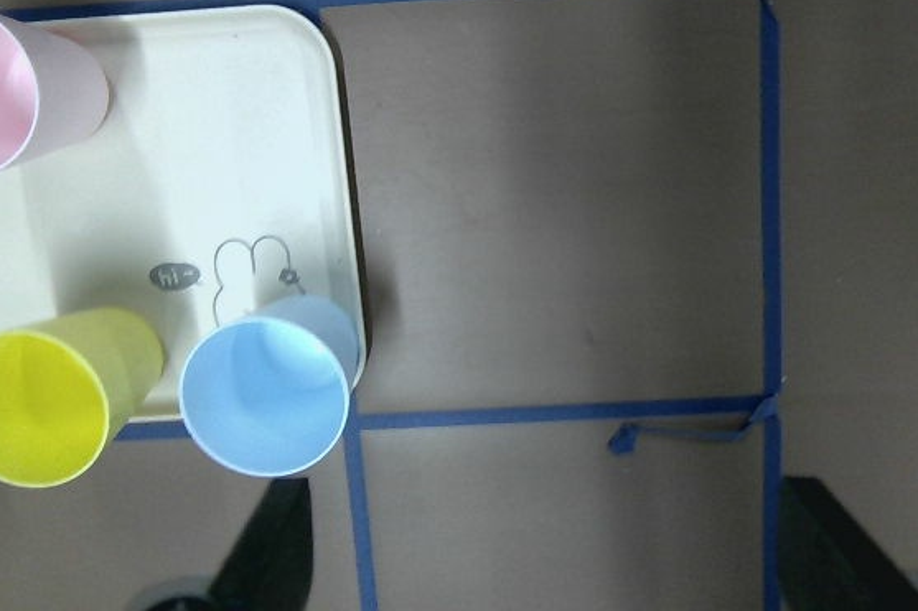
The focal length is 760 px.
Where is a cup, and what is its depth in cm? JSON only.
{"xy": [50, 389], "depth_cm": 39.9}
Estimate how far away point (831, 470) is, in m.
0.439
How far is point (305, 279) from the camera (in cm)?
42.1
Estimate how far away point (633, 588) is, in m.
0.451
